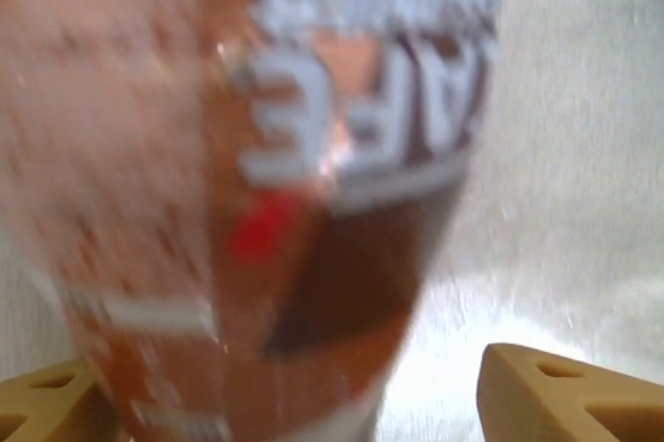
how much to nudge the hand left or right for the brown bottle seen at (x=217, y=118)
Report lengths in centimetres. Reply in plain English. Probably 0.7 cm to the left.
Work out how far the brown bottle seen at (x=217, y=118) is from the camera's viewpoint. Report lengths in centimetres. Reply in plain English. That's 4.7 cm.
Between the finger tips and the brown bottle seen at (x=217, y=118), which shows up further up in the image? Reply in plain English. In the image, the brown bottle seen at (x=217, y=118) appears further up.
